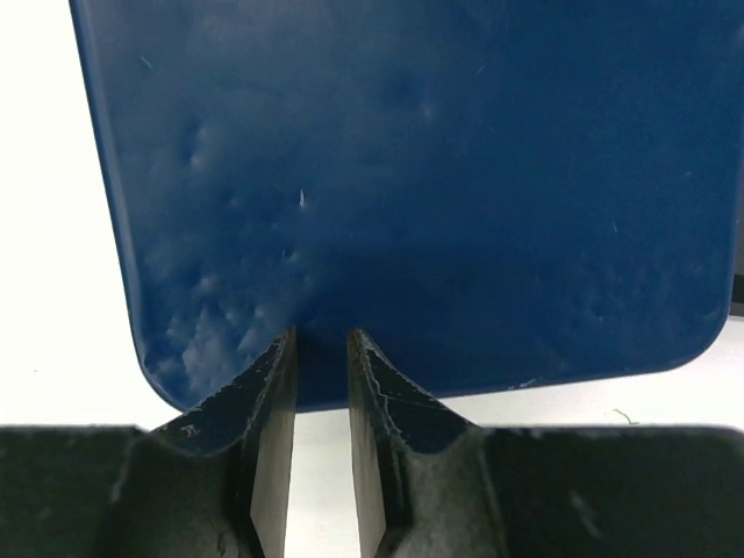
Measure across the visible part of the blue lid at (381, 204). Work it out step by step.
Real size ≈ 18.7 cm
Edge pixels: (111, 204), (737, 204)
Apparent size = 737 - 111 = 626 px
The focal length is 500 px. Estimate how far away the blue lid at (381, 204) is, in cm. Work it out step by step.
Distance from the camera = focal length · real size / apparent size = 500 · 18.7 / 626 = 14.9 cm
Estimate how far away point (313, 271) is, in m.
0.15
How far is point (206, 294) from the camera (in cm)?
14.7
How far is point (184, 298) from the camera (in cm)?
14.6
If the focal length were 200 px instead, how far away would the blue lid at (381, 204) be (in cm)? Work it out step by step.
Distance from the camera = focal length · real size / apparent size = 200 · 18.7 / 626 = 6.0 cm
